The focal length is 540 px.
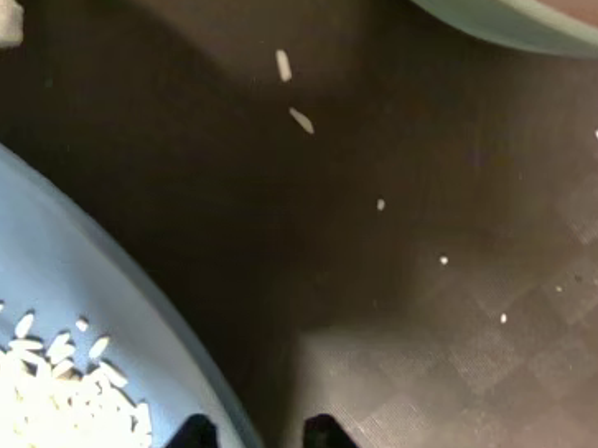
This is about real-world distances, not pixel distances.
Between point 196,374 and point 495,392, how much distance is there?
0.213ft

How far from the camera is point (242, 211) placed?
0.11m

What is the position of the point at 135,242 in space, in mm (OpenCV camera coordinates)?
(-34, 4, 110)

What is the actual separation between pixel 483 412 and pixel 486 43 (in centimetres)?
7.7

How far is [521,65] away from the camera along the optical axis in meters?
0.11

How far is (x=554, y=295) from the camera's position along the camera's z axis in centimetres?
11.6

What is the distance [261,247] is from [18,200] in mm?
51

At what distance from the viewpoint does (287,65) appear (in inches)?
4.27

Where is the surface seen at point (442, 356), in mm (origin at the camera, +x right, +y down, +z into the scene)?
(31, 29, 117)

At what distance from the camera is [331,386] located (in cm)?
11.6

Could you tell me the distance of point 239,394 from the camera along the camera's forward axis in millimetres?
115

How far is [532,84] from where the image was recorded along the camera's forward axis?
0.364 feet

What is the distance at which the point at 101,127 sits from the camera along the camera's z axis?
4.22 inches

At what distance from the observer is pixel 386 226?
0.372 ft

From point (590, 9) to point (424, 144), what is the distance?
0.126ft

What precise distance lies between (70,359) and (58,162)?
0.138ft

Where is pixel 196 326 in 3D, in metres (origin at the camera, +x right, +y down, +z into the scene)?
(-0.022, 0.022, 0.113)

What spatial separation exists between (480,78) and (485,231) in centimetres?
3.1
